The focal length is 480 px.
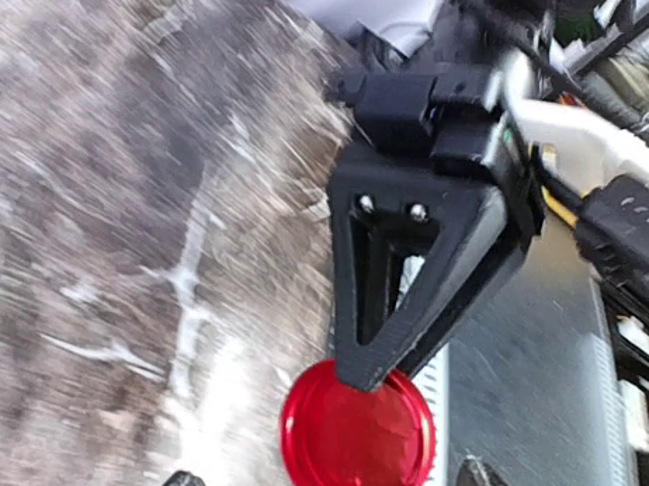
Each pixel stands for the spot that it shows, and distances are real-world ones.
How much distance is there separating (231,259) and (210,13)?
0.948 feet

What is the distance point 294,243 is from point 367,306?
0.21 meters

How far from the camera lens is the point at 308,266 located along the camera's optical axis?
37.7 centimetres

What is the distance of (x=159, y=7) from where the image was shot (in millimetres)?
423

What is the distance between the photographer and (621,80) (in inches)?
25.75

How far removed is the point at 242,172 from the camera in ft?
1.26

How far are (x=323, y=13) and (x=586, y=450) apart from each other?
0.68 meters

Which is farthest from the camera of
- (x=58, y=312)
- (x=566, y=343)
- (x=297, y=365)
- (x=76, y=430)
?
(x=566, y=343)

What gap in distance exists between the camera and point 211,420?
0.27m

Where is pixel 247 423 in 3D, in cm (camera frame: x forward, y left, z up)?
(28.7, 4.8, -11.4)

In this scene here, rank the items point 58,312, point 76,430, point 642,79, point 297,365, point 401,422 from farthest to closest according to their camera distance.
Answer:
point 642,79
point 297,365
point 58,312
point 76,430
point 401,422

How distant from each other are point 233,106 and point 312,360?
23.2 centimetres

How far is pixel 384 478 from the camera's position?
159mm

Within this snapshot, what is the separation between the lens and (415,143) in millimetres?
158

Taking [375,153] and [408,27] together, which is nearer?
[375,153]

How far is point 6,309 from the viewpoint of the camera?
0.23 meters

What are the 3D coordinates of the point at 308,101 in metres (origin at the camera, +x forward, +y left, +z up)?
(0.482, 0.017, 0.145)

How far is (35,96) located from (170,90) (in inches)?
4.59

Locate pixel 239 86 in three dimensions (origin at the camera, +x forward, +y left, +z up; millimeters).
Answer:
(433, 80, 147)

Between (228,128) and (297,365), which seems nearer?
(297,365)

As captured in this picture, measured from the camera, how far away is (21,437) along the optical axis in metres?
0.20

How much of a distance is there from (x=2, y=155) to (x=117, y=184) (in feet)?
0.28
